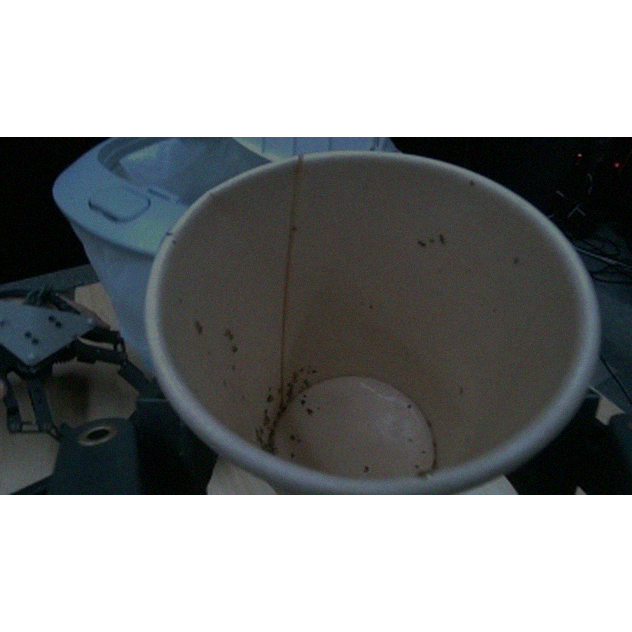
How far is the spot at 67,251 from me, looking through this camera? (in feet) 4.7
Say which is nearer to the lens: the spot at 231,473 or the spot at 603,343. spot at 231,473
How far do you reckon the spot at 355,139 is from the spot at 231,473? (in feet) 1.0
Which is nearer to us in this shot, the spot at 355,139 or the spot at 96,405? spot at 355,139
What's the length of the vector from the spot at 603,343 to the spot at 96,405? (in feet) 5.1
